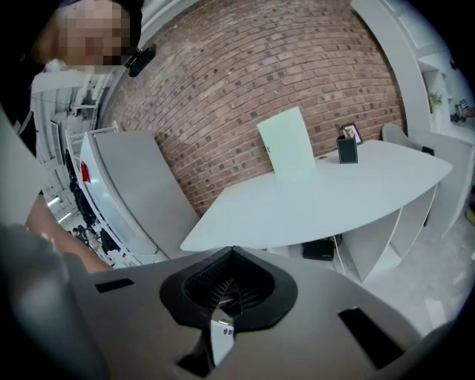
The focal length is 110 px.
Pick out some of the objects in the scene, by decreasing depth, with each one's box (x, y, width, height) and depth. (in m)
1. black box: [303, 239, 31, 22]; 0.738 m
2. white panel: [94, 131, 105, 127]; 0.590 m
3. white panel: [258, 107, 57, 70]; 0.548 m

